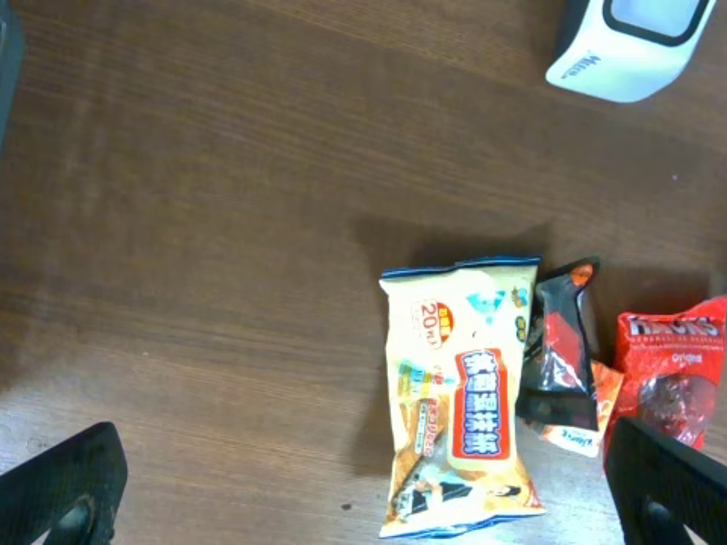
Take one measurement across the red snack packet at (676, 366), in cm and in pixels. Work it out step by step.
Real size ≈ 8.7 cm
Edges: (617, 360), (722, 372)
Apparent size = √((722 − 617)² + (372 − 360)²) = 106 px
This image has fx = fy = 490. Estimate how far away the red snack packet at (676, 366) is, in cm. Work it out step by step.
Distance = focal length × real size / apparent size = 490 × 8.7 / 106 = 40.2 cm
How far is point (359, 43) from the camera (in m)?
0.384
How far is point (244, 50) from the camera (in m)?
0.373
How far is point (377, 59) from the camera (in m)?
0.387
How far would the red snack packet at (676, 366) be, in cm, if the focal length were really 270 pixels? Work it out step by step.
Distance = focal length × real size / apparent size = 270 × 8.7 / 106 = 22.2 cm
